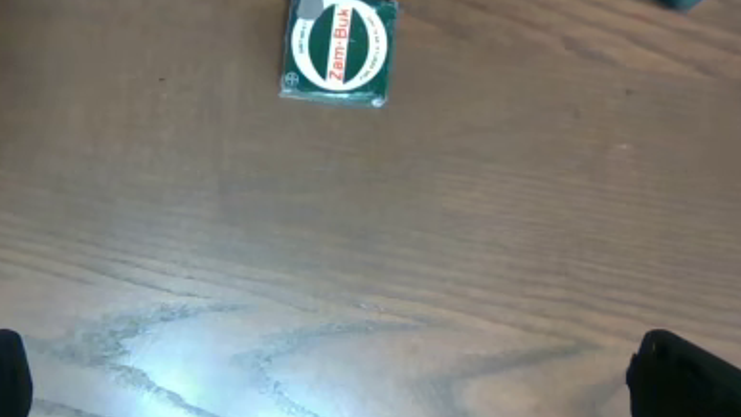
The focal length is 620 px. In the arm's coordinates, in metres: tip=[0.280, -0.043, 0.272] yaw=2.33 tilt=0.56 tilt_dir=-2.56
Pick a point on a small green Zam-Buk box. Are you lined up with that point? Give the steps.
Small green Zam-Buk box: at (343, 23)
Where the gripper would land: (270, 248)
Offset right in the picture ~ 0.039 m
Offset up in the picture ~ 0.131 m
Picture right, in the arm's axes = (cos(yaw), sin(yaw)) = (cos(2.33), sin(2.33)) = (-0.688, 0.725)
Picture up, in the arm's axes = (-sin(yaw), cos(yaw)) = (-0.725, -0.688)
Move = offset right * picture right + offset up * picture up = 0.039 * (-0.688, 0.725) + 0.131 * (-0.725, -0.688) = (-0.122, -0.062) m
Target = tip + move = (0.280, -0.043) + (-0.122, -0.062) = (0.158, -0.105) m
Distance to move = sqrt((-0.122)**2 + (-0.062)**2) = 0.137 m
Lined up (within 0.02 m)? 0.137 >= 0.02, so no
